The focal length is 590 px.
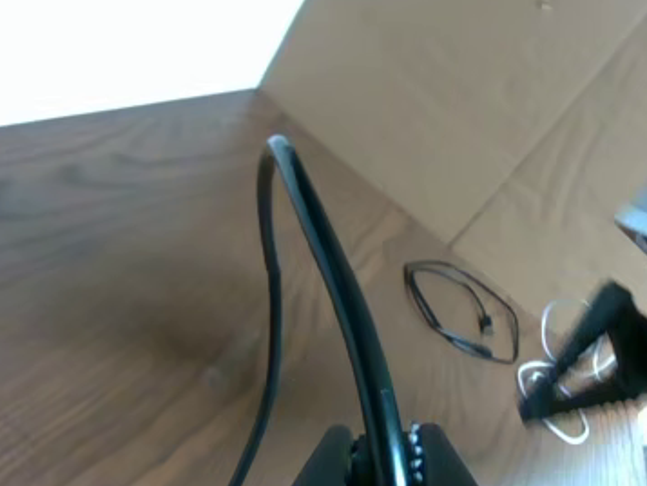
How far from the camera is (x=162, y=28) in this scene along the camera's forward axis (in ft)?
2.230

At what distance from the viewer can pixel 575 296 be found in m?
0.877

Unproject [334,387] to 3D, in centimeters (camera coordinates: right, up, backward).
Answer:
(1.2, -13.5, -55.3)

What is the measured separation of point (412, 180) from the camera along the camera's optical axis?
931 mm

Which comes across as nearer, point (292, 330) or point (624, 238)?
point (292, 330)

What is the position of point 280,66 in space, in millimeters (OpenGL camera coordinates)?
(-67, 284, -964)

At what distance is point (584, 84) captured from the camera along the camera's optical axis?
0.779 m

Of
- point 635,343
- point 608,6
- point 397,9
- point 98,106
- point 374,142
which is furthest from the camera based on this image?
point 374,142

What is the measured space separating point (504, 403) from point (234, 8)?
600 mm

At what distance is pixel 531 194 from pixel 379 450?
0.840 m

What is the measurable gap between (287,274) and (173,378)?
0.207 meters

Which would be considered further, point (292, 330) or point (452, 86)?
point (452, 86)

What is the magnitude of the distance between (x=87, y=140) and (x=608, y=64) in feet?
2.136

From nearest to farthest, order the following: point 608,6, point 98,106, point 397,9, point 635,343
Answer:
point 635,343 → point 98,106 → point 608,6 → point 397,9

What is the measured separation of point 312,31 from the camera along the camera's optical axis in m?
0.922

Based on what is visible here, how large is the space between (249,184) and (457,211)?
0.347 meters

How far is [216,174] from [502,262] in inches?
18.21

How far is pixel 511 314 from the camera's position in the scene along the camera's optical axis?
876mm

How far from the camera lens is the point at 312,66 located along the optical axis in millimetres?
941

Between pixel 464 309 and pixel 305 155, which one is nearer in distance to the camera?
pixel 464 309

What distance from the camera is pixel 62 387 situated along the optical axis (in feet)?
1.356

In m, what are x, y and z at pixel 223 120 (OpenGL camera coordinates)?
(-0.136, 0.170, -0.843)

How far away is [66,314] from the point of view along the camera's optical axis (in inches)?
18.10
